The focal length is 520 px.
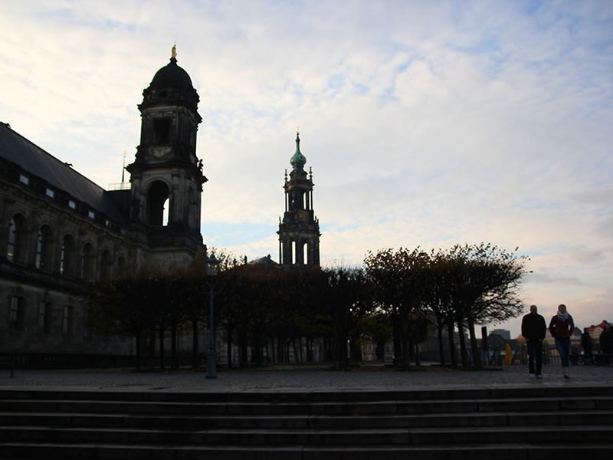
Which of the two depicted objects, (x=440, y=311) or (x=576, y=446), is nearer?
(x=576, y=446)

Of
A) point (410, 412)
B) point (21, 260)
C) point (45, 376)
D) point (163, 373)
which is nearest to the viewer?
point (410, 412)

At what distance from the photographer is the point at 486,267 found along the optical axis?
95.4 ft

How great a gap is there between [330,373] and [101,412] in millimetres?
15895

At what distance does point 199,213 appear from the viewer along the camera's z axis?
63848 millimetres

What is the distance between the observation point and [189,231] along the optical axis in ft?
197

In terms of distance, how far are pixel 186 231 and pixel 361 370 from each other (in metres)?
34.9

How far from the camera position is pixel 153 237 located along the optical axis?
59530 mm

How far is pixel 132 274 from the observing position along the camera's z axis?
39278 mm

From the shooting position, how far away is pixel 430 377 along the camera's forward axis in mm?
20001

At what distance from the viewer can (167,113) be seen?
6149 cm

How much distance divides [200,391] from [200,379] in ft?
33.3

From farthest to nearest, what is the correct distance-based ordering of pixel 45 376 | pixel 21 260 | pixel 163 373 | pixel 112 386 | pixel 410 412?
pixel 21 260 → pixel 163 373 → pixel 45 376 → pixel 112 386 → pixel 410 412

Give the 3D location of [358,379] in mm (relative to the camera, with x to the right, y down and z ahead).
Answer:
(1907, 5452, 19000)

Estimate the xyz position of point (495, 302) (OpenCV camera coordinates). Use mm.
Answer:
(10943, 4197, 30438)

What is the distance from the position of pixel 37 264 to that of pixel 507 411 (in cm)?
3941

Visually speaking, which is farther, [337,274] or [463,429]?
[337,274]

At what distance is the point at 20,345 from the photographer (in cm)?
3622

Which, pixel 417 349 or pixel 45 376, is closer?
pixel 45 376

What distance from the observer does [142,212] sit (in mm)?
60030

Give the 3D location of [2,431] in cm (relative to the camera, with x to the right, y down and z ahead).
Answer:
(-611, 404, 1034)

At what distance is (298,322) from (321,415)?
31.3 meters

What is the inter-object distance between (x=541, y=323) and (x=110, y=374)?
821 inches
